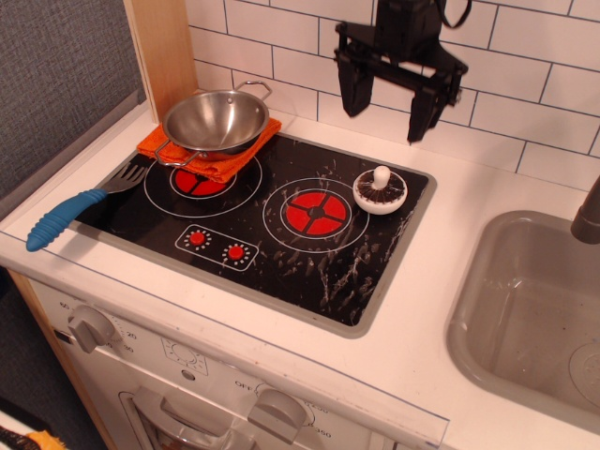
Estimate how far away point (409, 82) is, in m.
0.402
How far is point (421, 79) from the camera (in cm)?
39.8
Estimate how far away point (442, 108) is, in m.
0.416
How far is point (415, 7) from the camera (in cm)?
35.7
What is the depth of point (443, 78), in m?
0.386
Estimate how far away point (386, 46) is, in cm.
38.7
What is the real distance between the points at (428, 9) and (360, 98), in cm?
9.0
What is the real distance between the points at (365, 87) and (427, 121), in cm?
6.5
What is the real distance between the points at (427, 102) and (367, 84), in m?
0.068
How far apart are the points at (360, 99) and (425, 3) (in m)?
0.097
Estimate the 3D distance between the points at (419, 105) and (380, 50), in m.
0.047
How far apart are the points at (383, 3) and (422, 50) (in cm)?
4.4
